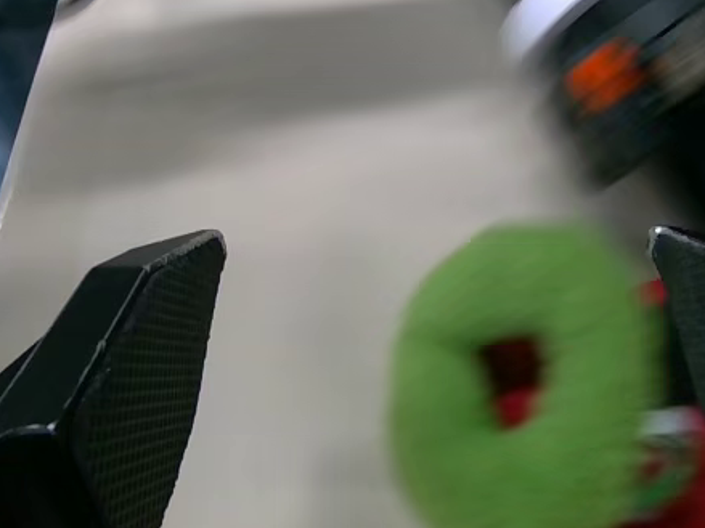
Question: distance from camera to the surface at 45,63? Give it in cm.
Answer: The camera is 22.5 cm from the surface at 45,63.

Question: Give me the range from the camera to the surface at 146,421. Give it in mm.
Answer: It's about 72 mm away.

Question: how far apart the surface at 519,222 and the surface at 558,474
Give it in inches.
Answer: About 2.8 in, straight-line.

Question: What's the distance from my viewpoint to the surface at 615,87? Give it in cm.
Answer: The surface at 615,87 sits about 13.6 cm away.

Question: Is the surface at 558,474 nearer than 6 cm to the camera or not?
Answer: No

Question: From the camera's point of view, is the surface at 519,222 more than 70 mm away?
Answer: Yes

